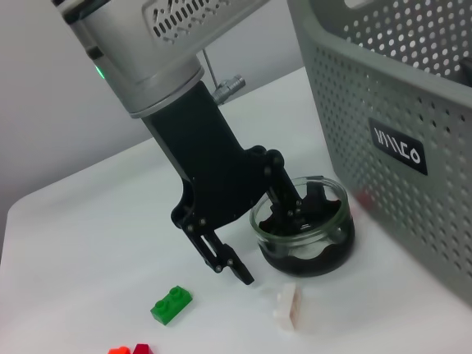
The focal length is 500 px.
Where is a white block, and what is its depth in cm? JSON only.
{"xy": [285, 306], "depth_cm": 34.3}
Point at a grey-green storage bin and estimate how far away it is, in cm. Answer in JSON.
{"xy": [406, 74], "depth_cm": 24.4}
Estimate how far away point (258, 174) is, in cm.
34.3
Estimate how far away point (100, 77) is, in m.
0.647
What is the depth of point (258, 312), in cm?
36.7
